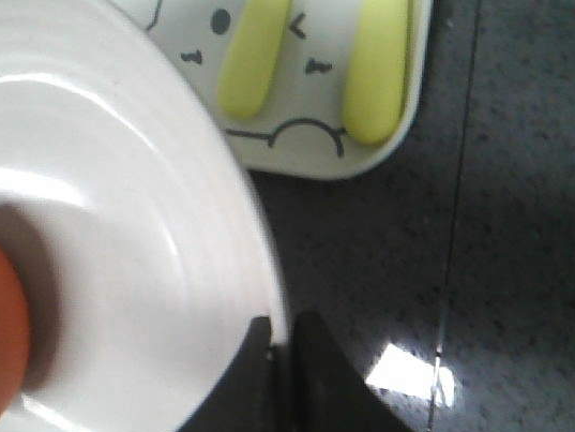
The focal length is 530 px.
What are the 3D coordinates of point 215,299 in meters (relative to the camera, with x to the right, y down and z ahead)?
(-0.018, 0.021, 0.135)

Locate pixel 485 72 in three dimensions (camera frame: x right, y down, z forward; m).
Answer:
(0.074, -0.054, 0.199)

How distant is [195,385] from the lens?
141mm

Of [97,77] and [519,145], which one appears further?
[519,145]

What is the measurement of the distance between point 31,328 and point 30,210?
0.037m

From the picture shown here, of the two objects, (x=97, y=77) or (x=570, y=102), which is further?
(x=570, y=102)

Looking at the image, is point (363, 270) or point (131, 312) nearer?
point (131, 312)

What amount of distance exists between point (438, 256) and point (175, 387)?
11.0 centimetres

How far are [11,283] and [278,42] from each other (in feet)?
0.439

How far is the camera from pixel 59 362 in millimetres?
162

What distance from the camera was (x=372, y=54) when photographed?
202mm

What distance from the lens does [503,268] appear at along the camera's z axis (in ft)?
0.642

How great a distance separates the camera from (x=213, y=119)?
12.3cm

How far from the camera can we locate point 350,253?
0.698 ft

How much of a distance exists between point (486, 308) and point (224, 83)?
0.137 metres

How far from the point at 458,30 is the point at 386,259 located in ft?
0.302

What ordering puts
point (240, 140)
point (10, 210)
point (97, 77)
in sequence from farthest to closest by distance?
point (240, 140) > point (10, 210) > point (97, 77)

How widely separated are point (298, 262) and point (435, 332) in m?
0.060

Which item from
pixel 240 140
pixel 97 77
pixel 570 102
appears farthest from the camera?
pixel 240 140

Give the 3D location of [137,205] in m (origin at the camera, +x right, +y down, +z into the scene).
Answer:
(-0.041, -0.003, 0.143)

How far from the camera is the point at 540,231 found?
19.3 centimetres

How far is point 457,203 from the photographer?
201 millimetres

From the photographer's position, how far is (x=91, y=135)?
144mm
